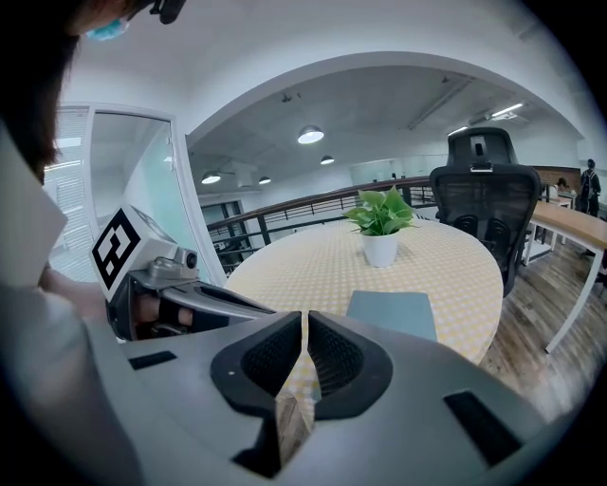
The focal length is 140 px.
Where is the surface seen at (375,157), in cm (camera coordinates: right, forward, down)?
(296.2, 487.9, -343.6)

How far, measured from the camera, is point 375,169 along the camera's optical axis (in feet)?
17.632

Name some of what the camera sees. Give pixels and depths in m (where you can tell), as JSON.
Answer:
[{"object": "office chair", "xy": [485, 185]}, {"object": "notebook", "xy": [394, 313], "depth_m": 0.204}]

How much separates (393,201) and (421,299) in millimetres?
221

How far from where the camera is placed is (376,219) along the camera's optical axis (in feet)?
1.065

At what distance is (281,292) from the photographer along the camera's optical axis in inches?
14.57

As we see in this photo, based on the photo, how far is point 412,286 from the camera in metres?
0.260

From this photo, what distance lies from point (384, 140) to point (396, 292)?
21.024ft

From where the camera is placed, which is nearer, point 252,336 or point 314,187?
point 252,336

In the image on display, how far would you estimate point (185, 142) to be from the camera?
1.177 meters

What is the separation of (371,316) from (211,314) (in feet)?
0.784

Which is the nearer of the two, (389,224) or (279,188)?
(389,224)

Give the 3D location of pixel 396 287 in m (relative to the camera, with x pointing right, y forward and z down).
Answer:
(0.211, 0.274, 0.100)

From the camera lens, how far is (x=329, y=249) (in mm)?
577

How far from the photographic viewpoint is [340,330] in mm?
72

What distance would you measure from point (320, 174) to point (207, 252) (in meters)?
5.468

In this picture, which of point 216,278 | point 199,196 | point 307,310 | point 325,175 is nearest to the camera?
point 307,310

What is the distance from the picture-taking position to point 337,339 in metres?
0.070
